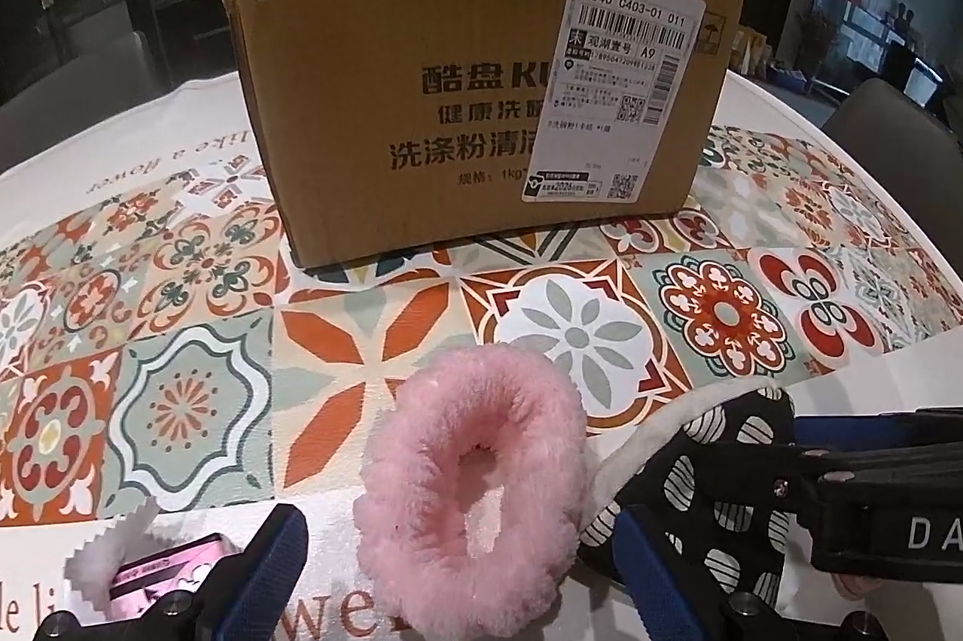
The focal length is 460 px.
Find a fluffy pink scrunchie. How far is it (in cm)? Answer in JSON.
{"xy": [504, 400], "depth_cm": 13.0}
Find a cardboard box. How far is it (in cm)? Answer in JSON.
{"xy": [375, 57], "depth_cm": 13.7}
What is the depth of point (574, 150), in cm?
19.6
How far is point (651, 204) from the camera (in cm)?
23.8
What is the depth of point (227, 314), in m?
0.21
